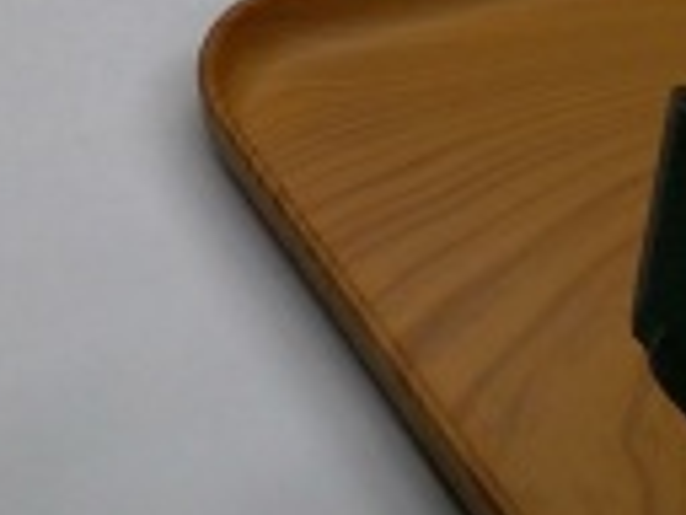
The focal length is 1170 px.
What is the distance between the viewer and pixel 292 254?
20.2 cm

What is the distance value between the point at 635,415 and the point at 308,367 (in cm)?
5.1

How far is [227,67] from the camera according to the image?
231 millimetres

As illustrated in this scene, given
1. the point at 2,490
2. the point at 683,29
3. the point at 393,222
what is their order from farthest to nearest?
the point at 683,29, the point at 393,222, the point at 2,490

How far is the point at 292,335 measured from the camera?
0.646ft

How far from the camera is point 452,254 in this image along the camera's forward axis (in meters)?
0.211

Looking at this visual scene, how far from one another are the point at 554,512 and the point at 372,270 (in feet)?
0.164

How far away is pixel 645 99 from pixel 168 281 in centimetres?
11.2

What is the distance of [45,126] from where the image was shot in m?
0.221

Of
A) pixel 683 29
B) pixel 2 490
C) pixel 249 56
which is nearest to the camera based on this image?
pixel 2 490

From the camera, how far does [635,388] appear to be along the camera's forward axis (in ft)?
0.650

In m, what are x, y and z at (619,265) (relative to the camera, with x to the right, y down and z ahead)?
(0.047, 0.001, 0.217)

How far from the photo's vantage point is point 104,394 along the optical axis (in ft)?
0.596

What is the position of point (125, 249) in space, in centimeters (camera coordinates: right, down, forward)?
(-3.9, -0.1, 20.3)

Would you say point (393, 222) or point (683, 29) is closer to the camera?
point (393, 222)

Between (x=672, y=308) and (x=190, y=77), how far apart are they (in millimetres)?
148

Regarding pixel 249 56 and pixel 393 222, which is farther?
pixel 249 56

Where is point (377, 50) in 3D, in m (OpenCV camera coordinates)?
(0.007, -0.044, 0.249)

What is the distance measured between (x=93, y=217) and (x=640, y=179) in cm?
10.4

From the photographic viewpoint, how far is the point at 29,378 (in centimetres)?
18.1

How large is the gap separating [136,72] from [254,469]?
0.314 feet

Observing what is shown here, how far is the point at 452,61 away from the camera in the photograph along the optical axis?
0.823 ft
